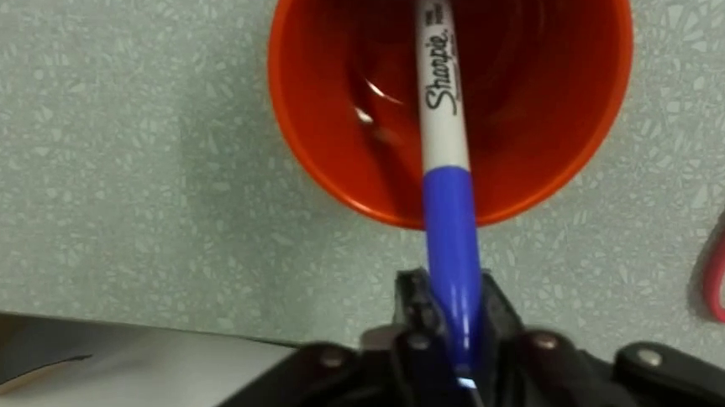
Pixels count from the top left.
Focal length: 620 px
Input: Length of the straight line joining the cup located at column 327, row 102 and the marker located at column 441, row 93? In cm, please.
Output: 3.8
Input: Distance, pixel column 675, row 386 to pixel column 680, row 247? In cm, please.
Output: 17.1
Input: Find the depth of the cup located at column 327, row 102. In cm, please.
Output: 18.9
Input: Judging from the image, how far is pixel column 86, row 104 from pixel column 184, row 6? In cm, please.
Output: 6.3
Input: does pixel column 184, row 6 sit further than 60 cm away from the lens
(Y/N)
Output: N
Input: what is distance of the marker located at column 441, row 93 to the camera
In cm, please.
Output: 16.9
